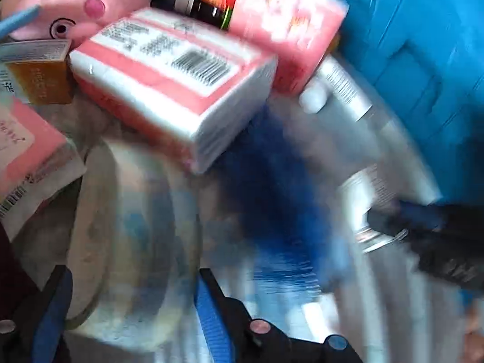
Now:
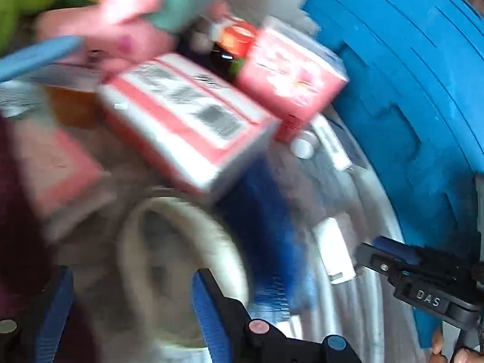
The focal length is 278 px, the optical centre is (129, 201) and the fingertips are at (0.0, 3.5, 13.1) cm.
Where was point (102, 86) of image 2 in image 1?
[70, 53]
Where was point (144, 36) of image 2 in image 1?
out of view
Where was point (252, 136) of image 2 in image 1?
[243, 78]
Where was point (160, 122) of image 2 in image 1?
[133, 78]
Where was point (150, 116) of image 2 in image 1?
[122, 73]
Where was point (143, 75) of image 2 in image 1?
[112, 33]
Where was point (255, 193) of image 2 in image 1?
[261, 151]
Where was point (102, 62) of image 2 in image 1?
[70, 30]
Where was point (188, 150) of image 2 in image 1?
[168, 103]
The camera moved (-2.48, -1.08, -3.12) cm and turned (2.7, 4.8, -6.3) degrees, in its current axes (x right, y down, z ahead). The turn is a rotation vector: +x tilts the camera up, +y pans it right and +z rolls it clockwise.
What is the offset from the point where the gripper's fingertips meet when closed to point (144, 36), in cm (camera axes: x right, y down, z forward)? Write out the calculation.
Same point in image 1: out of view, so can't triangulate
Depth ≈ 22.8 cm
Right of the camera ≈ 1.4 cm
Down from the camera ≈ -15.5 cm
Offset = (right, down, depth) - fingertips = (1.4, -15.5, 22.8) - (0.0, 3.5, 13.1) = (1.4, -19.0, 9.7) cm
Between the fingers? no
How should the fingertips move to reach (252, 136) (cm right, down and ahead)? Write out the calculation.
Same point in image 1: (243, 78)
Lens distortion: too large to triangulate
Depth ≈ 17.4 cm
Right of the camera ≈ 8.4 cm
Down from the camera ≈ -4.5 cm
Offset = (right, down, depth) - fingertips = (8.4, -4.5, 17.4) - (0.0, 3.5, 13.1) = (8.4, -8.0, 4.3) cm
Between the fingers? no
